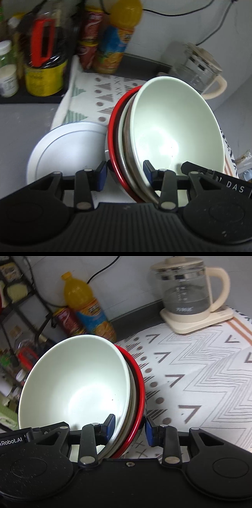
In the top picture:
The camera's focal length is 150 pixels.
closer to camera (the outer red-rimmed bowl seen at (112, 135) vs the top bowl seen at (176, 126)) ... the outer red-rimmed bowl
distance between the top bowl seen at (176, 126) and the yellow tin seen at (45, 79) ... 0.258 m
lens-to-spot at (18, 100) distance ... 0.265 m
